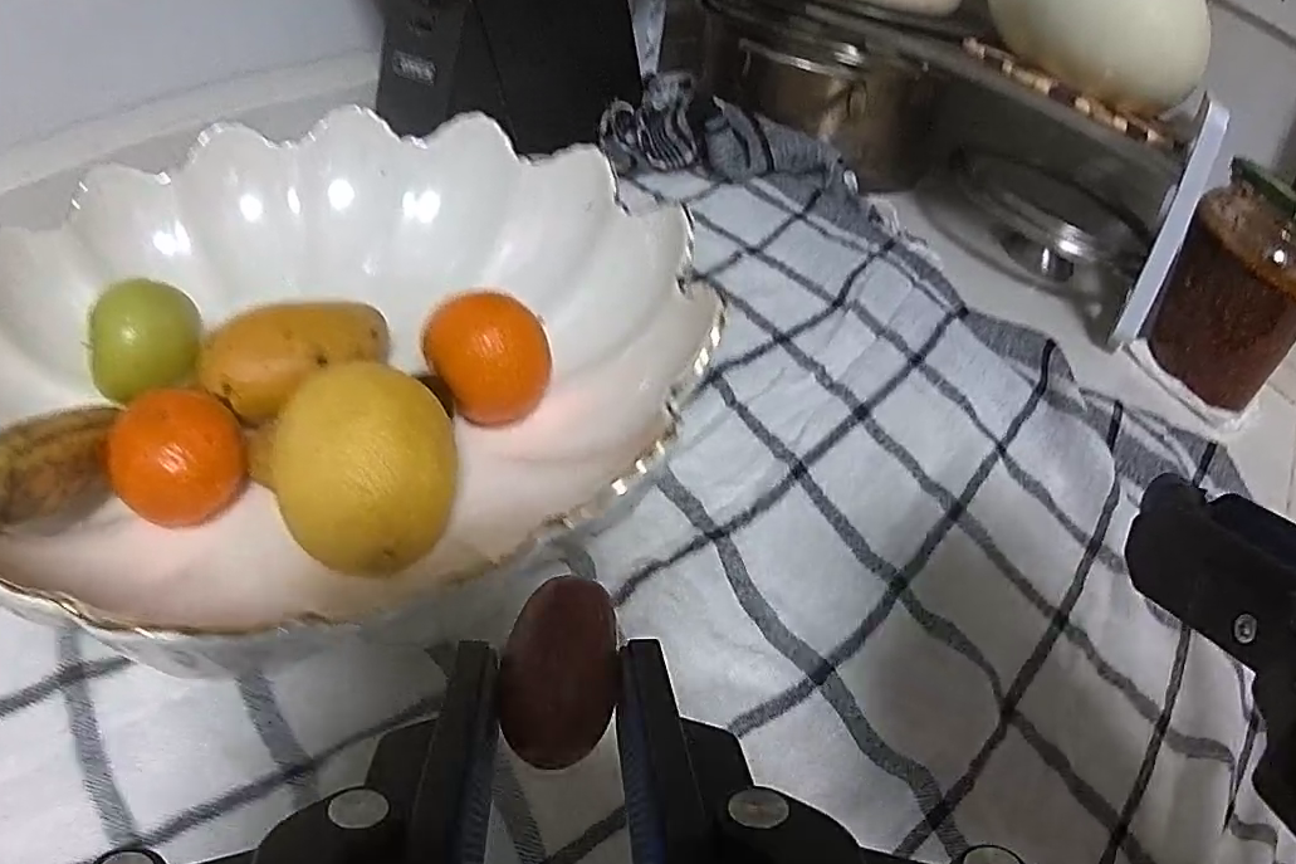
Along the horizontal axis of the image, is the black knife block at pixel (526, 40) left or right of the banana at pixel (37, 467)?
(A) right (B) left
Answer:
A
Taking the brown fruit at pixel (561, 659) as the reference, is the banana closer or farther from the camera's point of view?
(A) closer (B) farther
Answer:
B
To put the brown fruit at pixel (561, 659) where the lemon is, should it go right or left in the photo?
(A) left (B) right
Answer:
A
